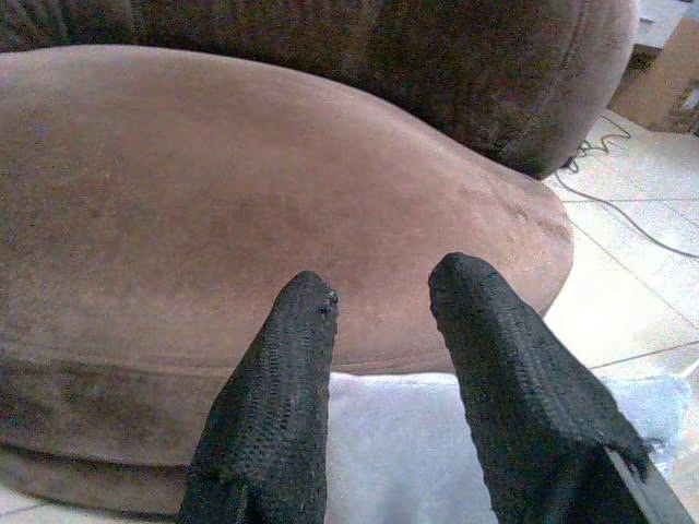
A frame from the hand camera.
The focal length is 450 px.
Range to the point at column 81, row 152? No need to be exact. 31 cm
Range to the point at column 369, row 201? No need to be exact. 36 cm
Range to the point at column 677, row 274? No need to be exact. 123 cm
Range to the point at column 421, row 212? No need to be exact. 37 cm
